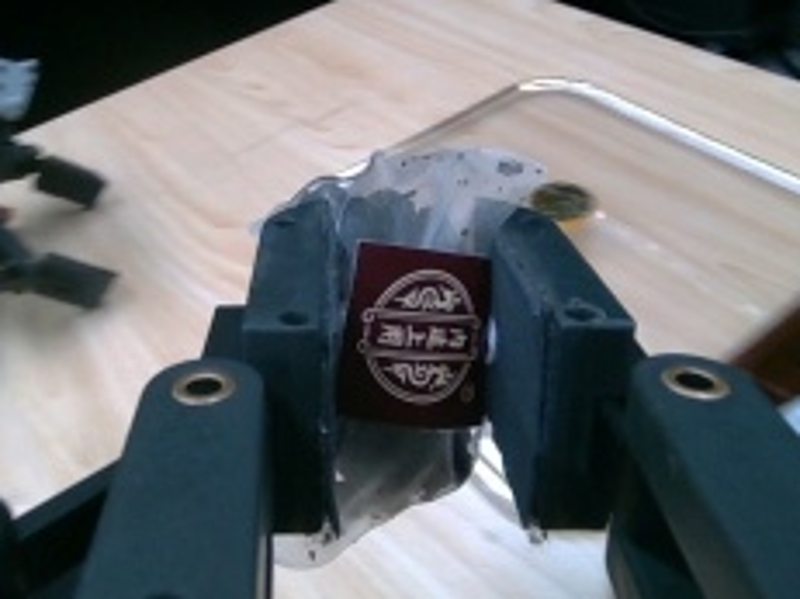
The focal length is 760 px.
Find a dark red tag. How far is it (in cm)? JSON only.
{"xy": [413, 354], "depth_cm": 9.2}
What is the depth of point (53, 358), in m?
0.38
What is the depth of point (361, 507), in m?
0.10
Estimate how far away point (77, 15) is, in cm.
126.5
